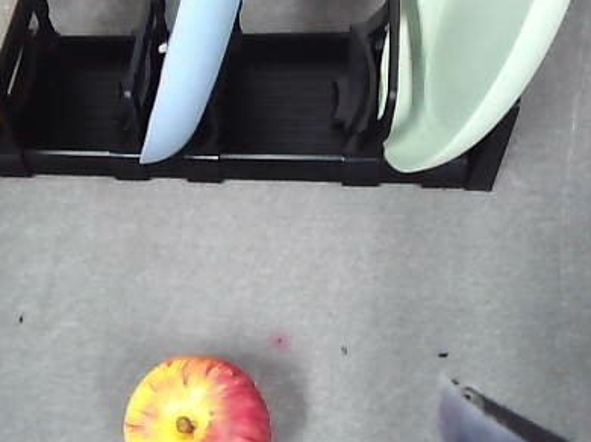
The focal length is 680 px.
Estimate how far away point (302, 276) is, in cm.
40.8
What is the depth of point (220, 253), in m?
0.423
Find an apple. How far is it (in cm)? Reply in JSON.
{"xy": [197, 418], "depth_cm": 31.6}
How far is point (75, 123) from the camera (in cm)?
47.7
